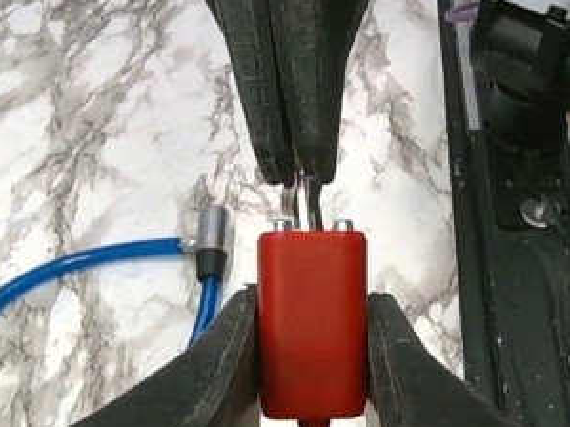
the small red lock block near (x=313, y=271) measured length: 3.0 centimetres
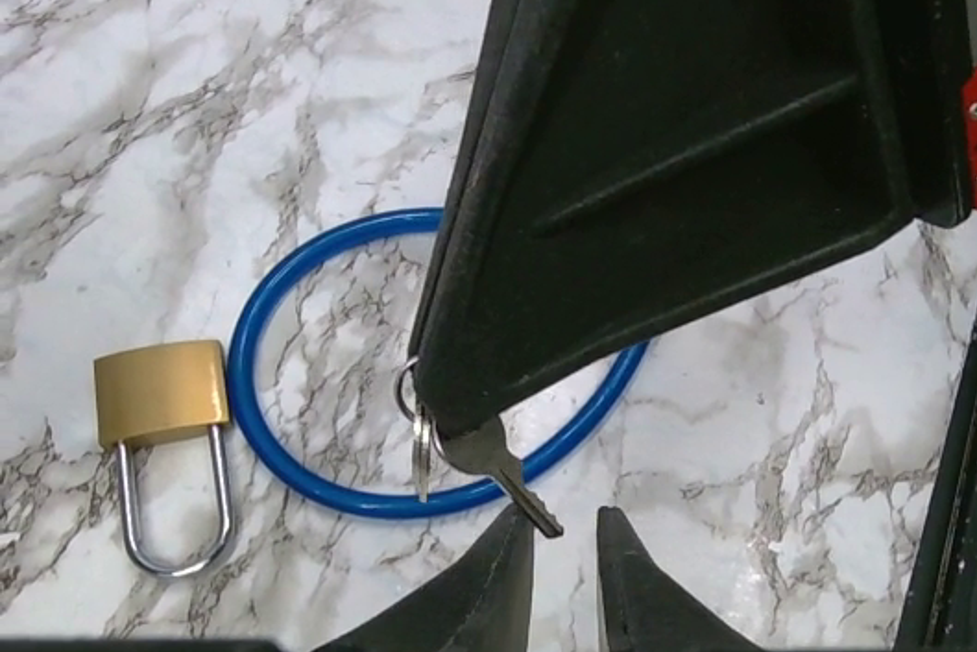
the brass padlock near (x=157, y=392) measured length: 11.1 centimetres
